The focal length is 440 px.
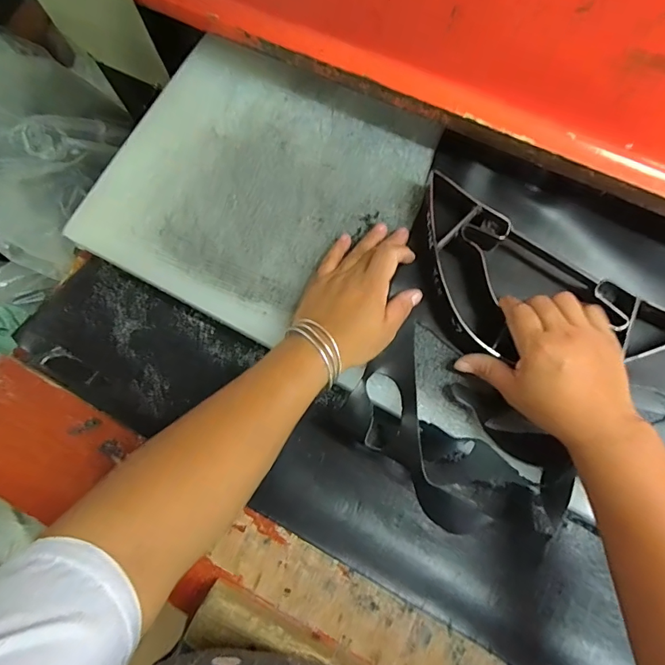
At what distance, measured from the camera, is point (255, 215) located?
0.46 m

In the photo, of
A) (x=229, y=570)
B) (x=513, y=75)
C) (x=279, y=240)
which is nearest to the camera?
(x=513, y=75)

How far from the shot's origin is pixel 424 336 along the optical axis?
427mm

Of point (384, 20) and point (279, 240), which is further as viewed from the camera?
point (279, 240)

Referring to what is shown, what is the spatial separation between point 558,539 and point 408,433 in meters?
0.18

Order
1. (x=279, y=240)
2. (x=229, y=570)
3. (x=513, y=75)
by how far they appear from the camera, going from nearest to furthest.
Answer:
(x=513, y=75)
(x=229, y=570)
(x=279, y=240)

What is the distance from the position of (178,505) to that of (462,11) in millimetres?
430

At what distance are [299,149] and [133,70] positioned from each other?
31.3cm

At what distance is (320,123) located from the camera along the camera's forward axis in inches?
18.90

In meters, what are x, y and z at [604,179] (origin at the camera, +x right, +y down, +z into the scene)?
(0.245, -0.138, 0.395)

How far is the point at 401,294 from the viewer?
419 mm

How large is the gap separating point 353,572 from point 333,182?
14.97 inches

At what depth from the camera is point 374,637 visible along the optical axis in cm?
38.9

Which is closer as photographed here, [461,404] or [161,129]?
[461,404]

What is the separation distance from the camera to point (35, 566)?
254 millimetres

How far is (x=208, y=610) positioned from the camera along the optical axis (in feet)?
1.18

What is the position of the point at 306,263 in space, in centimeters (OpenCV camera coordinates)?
(-2.6, -7.1, 44.6)

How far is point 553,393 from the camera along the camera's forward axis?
34.2cm

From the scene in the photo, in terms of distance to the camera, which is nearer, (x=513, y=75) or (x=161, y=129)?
(x=513, y=75)

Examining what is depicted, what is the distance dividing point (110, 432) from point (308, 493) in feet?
0.65

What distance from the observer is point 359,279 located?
1.294ft

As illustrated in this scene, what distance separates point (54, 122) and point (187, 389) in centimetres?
35.1

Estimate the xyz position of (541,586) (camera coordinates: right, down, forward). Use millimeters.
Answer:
(185, 225, 404)
